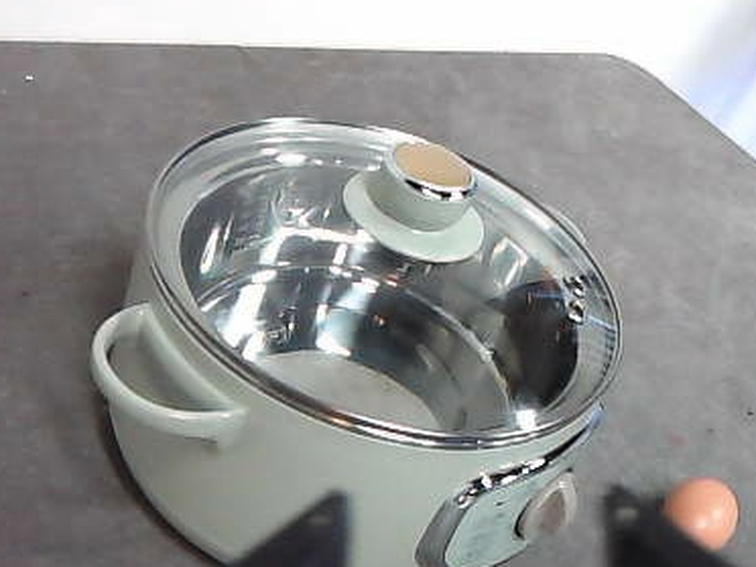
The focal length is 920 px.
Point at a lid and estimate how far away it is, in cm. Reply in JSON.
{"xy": [498, 330], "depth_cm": 53.8}
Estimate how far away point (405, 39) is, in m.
0.975
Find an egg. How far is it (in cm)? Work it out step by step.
Position in the image: (702, 513)
Opposite edges: (675, 485), (735, 531)
Size in pixels = √((735 − 675)² + (531 − 485)²) = 76 px
Physical size ≈ 4.3 cm
Distance from the camera = focal length × physical size / size in pixels = 920 × 4.3 / 76 = 52.1 cm
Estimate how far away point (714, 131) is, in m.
1.093
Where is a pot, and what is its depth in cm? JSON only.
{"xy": [360, 320], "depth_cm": 56.5}
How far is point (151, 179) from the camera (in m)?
0.655
